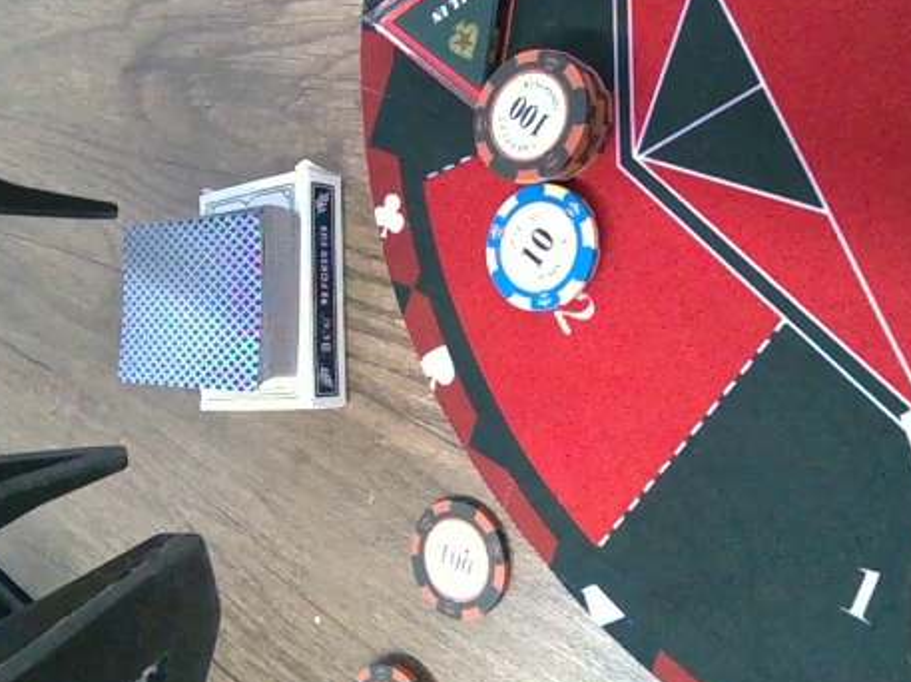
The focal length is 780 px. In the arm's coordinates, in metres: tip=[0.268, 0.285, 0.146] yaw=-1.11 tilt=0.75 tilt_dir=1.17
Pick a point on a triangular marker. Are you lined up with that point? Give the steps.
Triangular marker: at (445, 16)
Where the gripper would land if lowered straight down: (814, 472)
Error right in the picture ≈ -0.118 m
Error up in the picture ≈ 0.150 m
Picture right, in the arm's axes = (cos(yaw), sin(yaw)) = (cos(-1.11), sin(-1.11)) = (0.445, -0.896)
Picture up, in the arm's axes = (-sin(yaw), cos(yaw)) = (0.896, 0.445)
Move = error right · picture right + error up · picture up = -0.118 · (0.445, -0.896) + 0.150 · (0.896, 0.445) = (0.082, 0.172) m
Target = tip + move = (0.268, 0.285) + (0.082, 0.172) = (0.350, 0.457) m
Length of the move = √(0.082² + 0.172²) = 0.191 m
Lined up (within 0.02 m)? 0.191 ≥ 0.02, so no
